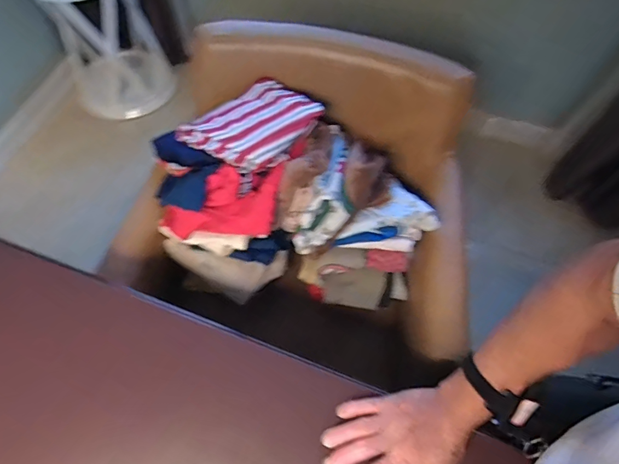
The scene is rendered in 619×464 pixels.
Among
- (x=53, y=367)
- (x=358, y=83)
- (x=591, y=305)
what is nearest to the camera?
(x=591, y=305)

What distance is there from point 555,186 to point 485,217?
324 mm

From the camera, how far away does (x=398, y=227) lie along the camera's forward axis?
851 millimetres

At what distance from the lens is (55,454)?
578 millimetres

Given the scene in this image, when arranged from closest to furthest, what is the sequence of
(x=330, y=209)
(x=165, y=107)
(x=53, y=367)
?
(x=53, y=367) < (x=330, y=209) < (x=165, y=107)

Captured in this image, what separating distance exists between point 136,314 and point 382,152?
62.3 centimetres

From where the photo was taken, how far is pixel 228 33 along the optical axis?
862mm

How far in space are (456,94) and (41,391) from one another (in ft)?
2.847

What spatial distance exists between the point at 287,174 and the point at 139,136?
1.454 m

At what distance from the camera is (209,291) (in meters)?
0.938

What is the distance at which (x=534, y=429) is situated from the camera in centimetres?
55.2

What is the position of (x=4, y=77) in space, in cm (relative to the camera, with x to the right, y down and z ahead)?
(-115.9, -58.5, 159.6)

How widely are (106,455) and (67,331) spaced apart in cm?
19.3

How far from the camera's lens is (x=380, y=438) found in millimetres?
527

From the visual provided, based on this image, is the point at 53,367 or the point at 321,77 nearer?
the point at 53,367

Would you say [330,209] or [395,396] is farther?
[330,209]

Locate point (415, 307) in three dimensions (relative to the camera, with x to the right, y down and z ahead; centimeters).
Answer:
(22.2, 15.9, 88.1)

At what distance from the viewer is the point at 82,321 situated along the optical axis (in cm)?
65.9

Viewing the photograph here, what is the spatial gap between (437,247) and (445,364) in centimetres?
24.8

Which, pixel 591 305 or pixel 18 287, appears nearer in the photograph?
pixel 591 305

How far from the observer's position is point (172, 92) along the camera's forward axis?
1.903m

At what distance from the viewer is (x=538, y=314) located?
43.4cm

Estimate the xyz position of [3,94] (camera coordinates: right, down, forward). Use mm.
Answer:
(-1173, -525, 1610)
